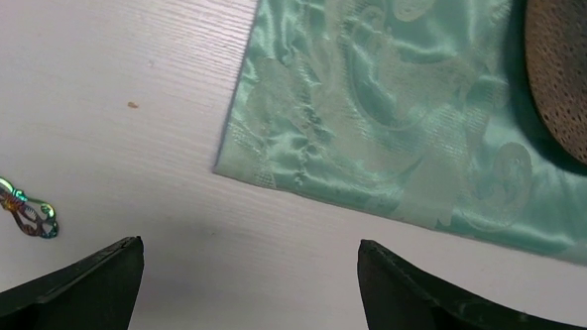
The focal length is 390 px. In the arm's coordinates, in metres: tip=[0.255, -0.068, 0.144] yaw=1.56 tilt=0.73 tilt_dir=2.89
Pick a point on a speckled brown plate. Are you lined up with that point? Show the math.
Speckled brown plate: pixel (557, 1)
Spot straight below the gripper: (217, 193)
Gap right in the image ≈ 0.247 m
Gap up in the image ≈ 0.137 m
Image right, in the arm's axes = (cos(yaw), sin(yaw)) = (cos(1.56), sin(1.56)) = (0.011, 1.000)
Image up, in the arm's axes = (-sin(yaw), cos(yaw)) = (-1.000, 0.011)
Move = gap right × image right + gap up × image up = 0.247 × (0.011, 1.000) + 0.137 × (-1.000, 0.011) = (-0.134, 0.249) m
Target = tip + move = (0.255, -0.068) + (-0.134, 0.249) = (0.121, 0.181) m
Distance to move = √((-0.134)² + 0.249²) = 0.283 m
Lined up (within 0.02 m)? 0.283 ≥ 0.02, so no
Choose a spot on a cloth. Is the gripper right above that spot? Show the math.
Cloth: pixel (383, 103)
Spot straight below the gripper: (217, 193)
Gap right in the image ≈ 0.120 m
Gap up in the image ≈ 0.063 m
Image right, in the arm's axes = (cos(yaw), sin(yaw)) = (cos(1.56), sin(1.56)) = (0.011, 1.000)
Image up, in the arm's axes = (-sin(yaw), cos(yaw)) = (-1.000, 0.011)
Move = gap right × image right + gap up × image up = 0.120 × (0.011, 1.000) + 0.063 × (-1.000, 0.011) = (-0.062, 0.121) m
Target = tip + move = (0.255, -0.068) + (-0.062, 0.121) = (0.193, 0.053) m
Distance to move = √((-0.062)² + 0.121²) = 0.136 m
Lined up (within 0.02 m)? 0.136 ≥ 0.02, so no
